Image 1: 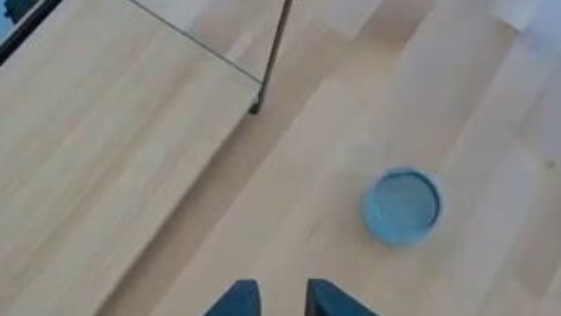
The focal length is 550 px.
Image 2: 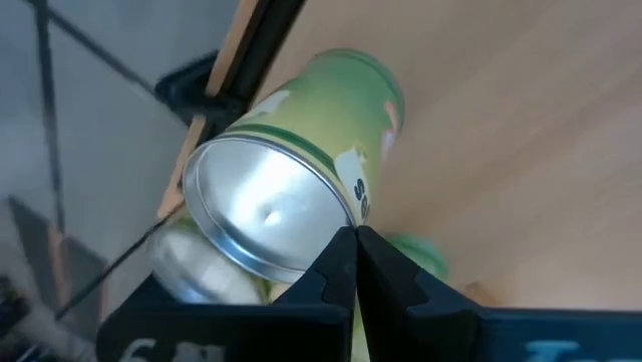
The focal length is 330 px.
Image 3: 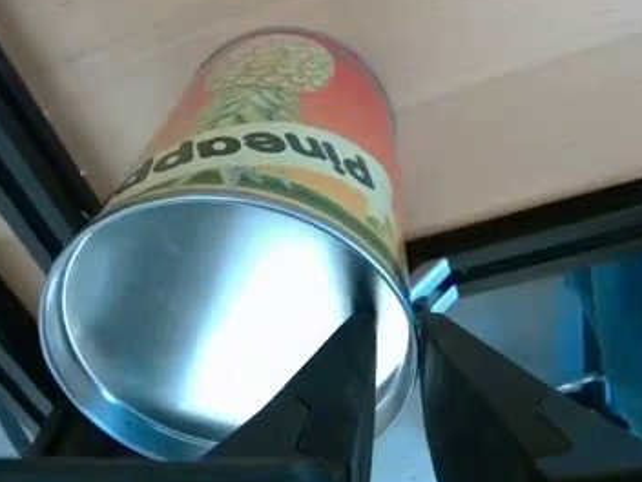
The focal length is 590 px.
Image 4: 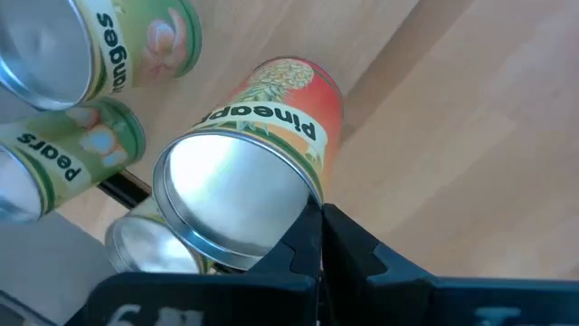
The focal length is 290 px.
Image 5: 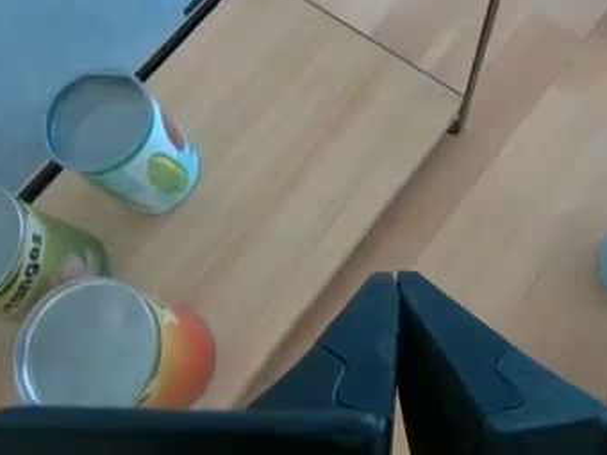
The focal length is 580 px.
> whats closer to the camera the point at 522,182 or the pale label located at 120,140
The pale label located at 120,140
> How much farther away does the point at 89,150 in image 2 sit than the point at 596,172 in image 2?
Around 1482 mm
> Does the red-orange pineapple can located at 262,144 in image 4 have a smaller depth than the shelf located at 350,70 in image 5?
Yep
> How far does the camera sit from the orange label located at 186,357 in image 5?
Around 313 mm
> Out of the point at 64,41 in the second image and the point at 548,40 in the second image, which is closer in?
The point at 548,40 in the second image
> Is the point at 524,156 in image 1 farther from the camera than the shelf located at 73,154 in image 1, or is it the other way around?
The point at 524,156 in image 1
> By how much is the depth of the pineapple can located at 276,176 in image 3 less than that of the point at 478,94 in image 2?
53 mm
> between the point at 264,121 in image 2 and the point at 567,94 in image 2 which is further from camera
The point at 567,94 in image 2
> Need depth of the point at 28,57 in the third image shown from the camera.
Around 184 mm
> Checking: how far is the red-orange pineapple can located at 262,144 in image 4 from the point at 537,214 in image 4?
Around 288 mm
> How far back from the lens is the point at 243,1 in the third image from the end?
Around 169 mm
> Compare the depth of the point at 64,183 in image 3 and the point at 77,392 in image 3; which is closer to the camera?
The point at 77,392 in image 3
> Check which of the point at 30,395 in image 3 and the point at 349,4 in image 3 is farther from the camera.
The point at 30,395 in image 3
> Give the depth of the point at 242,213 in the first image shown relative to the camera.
Around 499 mm
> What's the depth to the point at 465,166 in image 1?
Around 554 mm
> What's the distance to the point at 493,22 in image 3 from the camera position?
Around 166 mm
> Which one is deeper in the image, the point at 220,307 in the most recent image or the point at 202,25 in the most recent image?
The point at 202,25 in the most recent image
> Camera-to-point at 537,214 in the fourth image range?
Around 261 mm
